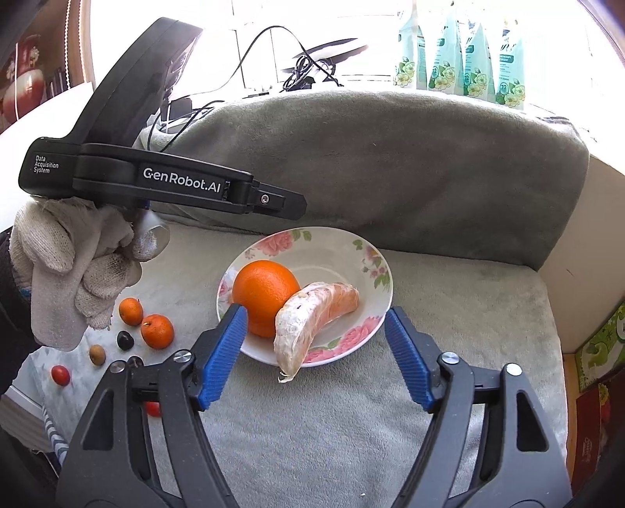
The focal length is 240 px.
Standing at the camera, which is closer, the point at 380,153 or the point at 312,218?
the point at 380,153

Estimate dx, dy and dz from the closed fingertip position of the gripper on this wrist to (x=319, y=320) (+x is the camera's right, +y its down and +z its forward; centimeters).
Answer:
(0.4, 2.1, 5.4)

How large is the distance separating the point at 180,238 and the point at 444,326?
0.416 metres

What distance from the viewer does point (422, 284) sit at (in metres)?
0.249

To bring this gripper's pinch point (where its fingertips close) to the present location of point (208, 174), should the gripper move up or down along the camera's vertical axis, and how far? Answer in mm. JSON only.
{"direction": "up", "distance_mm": 67}

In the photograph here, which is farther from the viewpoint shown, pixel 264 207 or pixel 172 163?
pixel 264 207

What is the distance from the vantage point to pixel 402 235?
28.2 centimetres

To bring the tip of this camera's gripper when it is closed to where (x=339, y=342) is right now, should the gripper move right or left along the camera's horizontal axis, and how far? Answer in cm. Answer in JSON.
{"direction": "right", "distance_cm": 2.1}

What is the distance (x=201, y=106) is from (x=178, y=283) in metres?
0.350

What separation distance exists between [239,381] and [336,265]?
163 millimetres

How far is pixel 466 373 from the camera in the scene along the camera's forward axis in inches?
2.42

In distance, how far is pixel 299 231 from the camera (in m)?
0.301

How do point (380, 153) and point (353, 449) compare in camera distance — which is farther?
point (380, 153)

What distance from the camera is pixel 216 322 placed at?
242mm

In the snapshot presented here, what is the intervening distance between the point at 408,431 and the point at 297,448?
0.281ft

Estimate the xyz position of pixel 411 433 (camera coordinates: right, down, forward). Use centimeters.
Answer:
(7.5, 14.3, 13.2)

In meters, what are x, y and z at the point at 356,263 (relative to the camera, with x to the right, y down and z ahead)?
(0.047, 0.019, 0.261)

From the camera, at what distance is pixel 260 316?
0.617ft

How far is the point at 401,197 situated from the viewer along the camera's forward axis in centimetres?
25.0

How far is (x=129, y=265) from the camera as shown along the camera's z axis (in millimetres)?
116

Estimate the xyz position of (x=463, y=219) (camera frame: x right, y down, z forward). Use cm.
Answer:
(17.0, -3.2, 23.5)

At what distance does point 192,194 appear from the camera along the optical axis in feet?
0.293

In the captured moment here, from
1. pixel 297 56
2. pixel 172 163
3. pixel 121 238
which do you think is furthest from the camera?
pixel 297 56

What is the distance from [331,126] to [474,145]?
14.6cm

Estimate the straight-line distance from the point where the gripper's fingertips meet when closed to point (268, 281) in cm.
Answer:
7.8

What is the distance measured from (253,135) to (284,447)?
30.5 cm

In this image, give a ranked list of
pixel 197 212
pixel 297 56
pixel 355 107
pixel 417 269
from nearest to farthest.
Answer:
pixel 355 107
pixel 417 269
pixel 197 212
pixel 297 56
